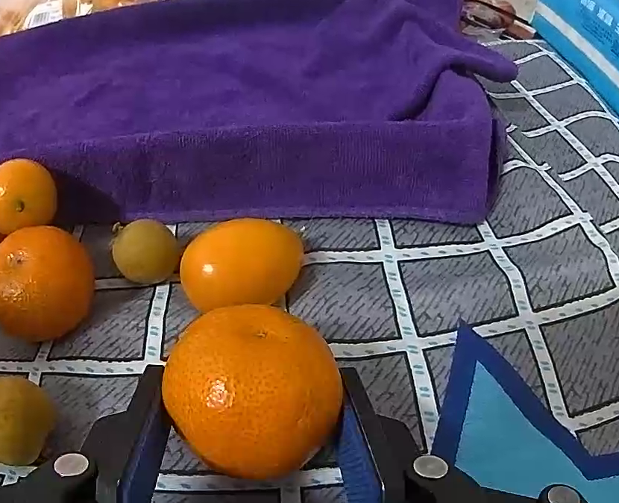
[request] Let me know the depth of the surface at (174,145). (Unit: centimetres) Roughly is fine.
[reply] Roughly 16 cm.
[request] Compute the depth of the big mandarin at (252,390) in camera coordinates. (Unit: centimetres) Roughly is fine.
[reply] Its depth is about 9 cm.
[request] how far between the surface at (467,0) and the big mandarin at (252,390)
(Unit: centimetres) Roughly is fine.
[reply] Best guess: 36 cm.
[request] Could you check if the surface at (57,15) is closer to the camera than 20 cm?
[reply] Nope
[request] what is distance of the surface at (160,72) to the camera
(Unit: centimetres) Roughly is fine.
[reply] That's 28 cm.
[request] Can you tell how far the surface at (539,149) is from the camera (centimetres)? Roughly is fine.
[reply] It's about 21 cm away.
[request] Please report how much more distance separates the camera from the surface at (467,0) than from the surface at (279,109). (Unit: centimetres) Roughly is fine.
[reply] 9 cm more distance.
